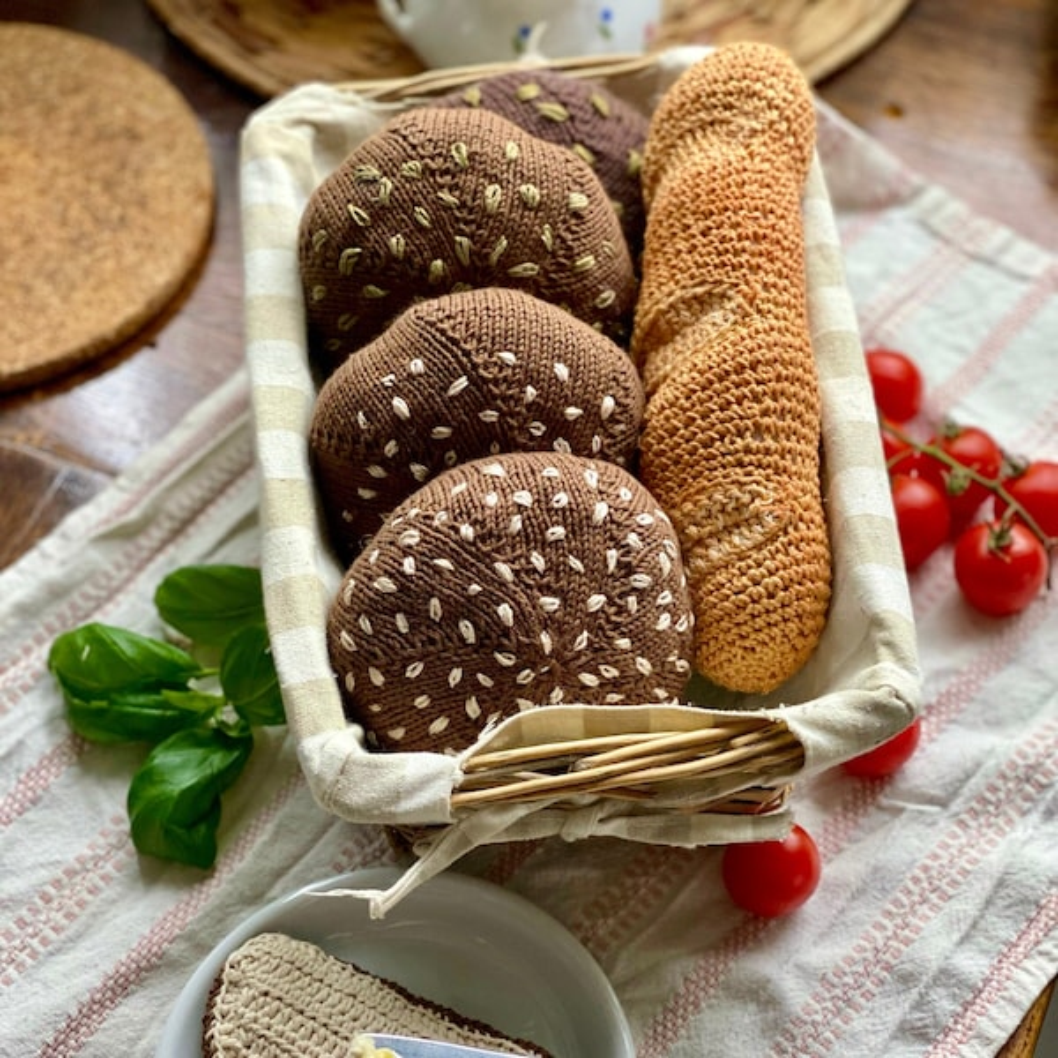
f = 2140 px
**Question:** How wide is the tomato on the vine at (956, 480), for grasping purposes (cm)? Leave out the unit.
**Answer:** 3.4

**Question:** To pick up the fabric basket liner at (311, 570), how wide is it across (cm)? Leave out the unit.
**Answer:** 21.4

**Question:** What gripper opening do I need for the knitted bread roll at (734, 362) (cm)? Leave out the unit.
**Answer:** 5.2

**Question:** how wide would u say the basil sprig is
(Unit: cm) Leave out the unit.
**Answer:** 7.2

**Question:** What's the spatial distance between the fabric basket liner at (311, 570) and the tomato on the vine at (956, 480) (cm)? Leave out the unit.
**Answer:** 23.6

